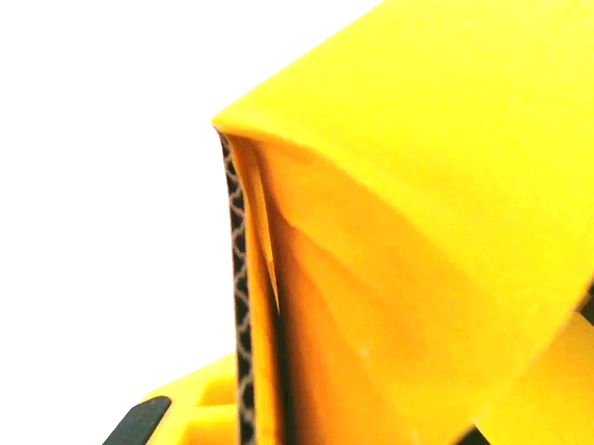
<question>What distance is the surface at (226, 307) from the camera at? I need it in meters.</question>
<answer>Looking through the camera, the surface at (226, 307) is about 0.241 meters away.</answer>
